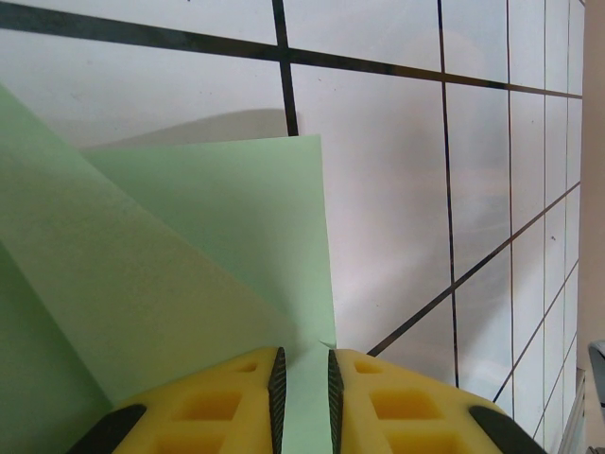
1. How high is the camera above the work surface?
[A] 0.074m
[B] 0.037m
A
